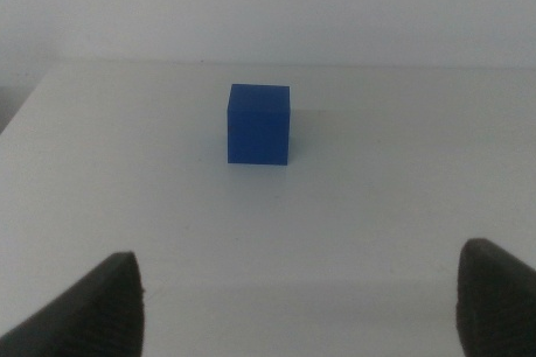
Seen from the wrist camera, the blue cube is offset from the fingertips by 0.026 metres to the left.
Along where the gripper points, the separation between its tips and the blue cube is 0.292 metres.
